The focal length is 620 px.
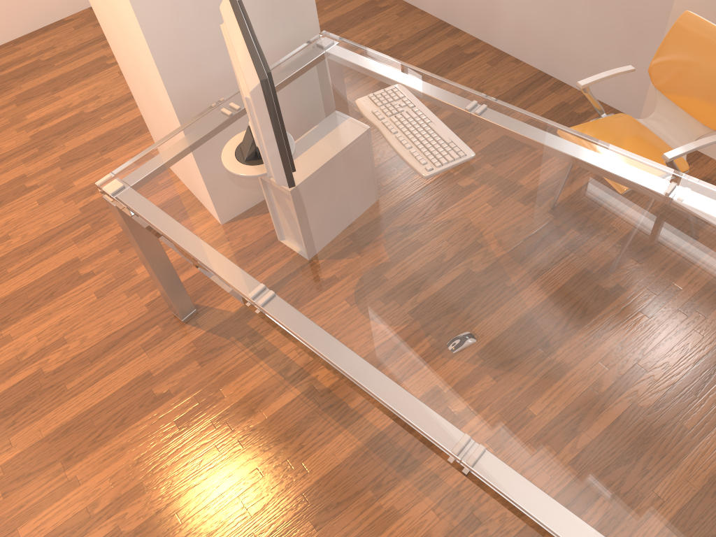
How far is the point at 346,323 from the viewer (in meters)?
1.57

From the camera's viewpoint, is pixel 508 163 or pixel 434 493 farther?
pixel 434 493

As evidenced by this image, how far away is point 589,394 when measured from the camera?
1380mm

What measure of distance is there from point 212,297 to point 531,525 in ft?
5.72

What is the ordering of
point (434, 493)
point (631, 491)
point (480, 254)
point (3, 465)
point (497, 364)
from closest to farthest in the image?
point (631, 491) < point (497, 364) < point (480, 254) < point (434, 493) < point (3, 465)

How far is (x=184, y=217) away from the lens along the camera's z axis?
6.19ft

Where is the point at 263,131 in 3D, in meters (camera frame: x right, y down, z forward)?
(-0.26, -0.37, 1.70)

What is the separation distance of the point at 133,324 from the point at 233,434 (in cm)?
72

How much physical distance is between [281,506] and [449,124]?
1.37 meters

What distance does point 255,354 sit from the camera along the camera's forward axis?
2.44 meters

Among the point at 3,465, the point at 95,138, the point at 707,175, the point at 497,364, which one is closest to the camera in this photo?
the point at 497,364

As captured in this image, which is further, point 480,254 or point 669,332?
point 480,254

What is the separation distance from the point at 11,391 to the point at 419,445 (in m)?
1.62

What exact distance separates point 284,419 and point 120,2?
158cm

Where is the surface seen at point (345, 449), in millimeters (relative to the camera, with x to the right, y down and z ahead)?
(-42, 629, 2149)

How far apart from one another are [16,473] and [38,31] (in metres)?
3.36

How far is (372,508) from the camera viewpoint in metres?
2.01

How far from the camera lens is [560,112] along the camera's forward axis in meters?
3.16

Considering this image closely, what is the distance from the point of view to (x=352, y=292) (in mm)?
1634

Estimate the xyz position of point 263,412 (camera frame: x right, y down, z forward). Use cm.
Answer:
(-35, 53, 228)

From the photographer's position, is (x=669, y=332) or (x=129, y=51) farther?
(x=129, y=51)

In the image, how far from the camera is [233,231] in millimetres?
1826

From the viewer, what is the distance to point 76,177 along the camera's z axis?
3268 millimetres
